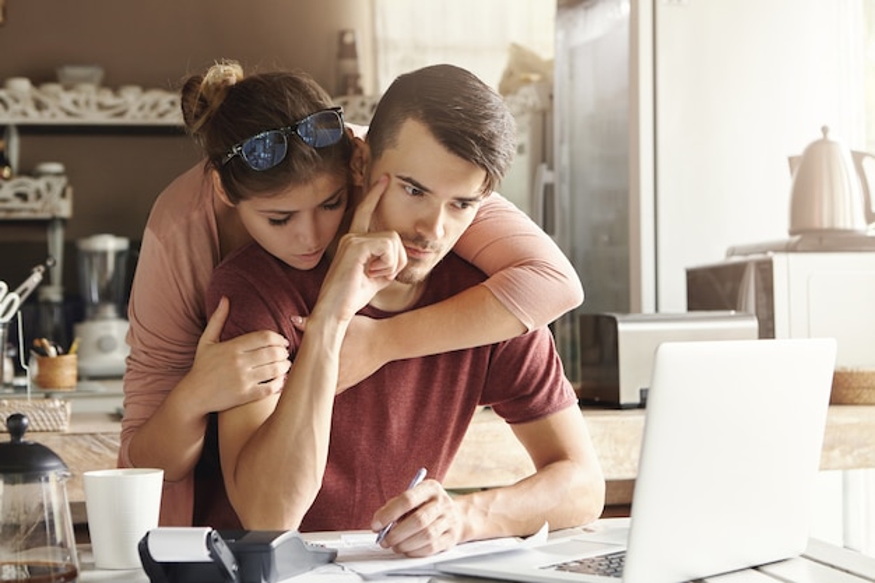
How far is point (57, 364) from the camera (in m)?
3.049
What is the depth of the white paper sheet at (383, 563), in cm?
133.3
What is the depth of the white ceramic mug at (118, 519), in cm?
126.7
